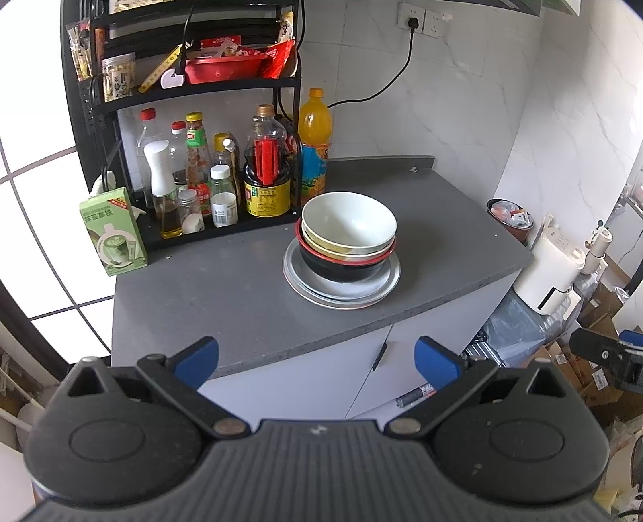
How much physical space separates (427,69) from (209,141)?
0.688 metres

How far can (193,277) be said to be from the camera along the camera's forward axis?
0.526 m

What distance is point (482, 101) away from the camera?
2.883ft

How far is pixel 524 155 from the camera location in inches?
42.36

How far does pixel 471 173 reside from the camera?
1137mm

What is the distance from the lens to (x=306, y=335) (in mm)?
463

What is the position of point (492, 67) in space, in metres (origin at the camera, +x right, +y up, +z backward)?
(0.663, 0.758, -0.778)

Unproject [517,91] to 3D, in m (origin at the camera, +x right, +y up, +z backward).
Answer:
(0.872, 0.769, -0.892)

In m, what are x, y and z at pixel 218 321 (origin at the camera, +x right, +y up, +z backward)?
(-0.159, -0.086, -0.463)

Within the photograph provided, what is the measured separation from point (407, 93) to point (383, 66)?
13.3 cm

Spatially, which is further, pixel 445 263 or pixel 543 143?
pixel 543 143

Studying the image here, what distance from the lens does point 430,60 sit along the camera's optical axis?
2.304ft

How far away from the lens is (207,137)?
0.653 meters

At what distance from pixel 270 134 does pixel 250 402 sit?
1.779 feet

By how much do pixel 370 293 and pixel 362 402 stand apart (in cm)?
58.6

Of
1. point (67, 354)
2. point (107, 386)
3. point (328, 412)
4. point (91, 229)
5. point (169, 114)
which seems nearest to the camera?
point (107, 386)

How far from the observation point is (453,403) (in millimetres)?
67

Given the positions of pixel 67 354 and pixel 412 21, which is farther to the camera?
pixel 67 354

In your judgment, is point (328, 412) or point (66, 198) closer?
point (66, 198)

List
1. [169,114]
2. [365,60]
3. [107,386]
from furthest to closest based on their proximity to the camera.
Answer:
[365,60] > [169,114] > [107,386]

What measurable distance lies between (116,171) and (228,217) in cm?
31.7

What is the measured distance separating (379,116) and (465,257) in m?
0.486

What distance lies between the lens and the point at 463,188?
46.43 inches
